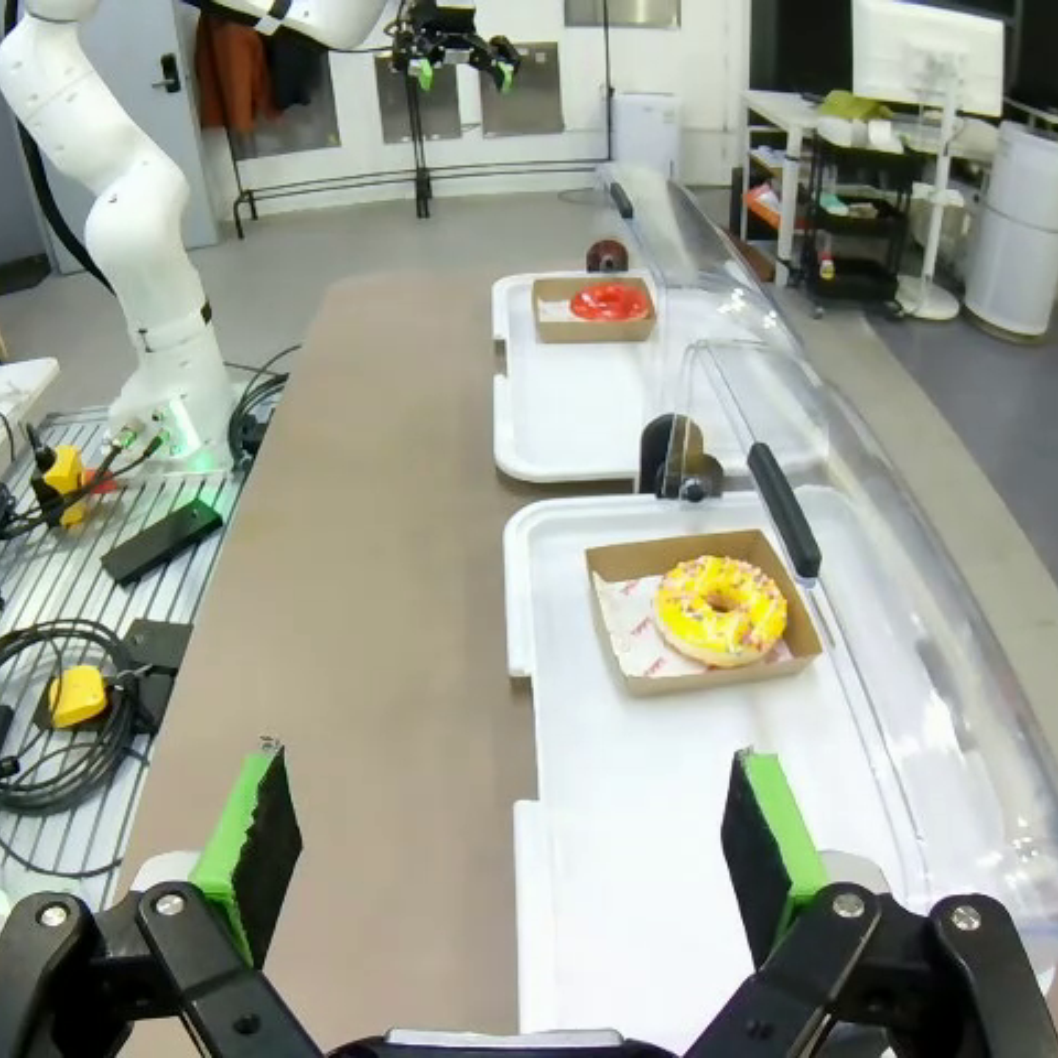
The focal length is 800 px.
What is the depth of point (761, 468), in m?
0.383
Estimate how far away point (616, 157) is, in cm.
377.9
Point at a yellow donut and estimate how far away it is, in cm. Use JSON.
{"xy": [721, 611], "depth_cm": 54.3}
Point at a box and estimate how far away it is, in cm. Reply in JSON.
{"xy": [618, 563], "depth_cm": 59.7}
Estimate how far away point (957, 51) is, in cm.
229.6
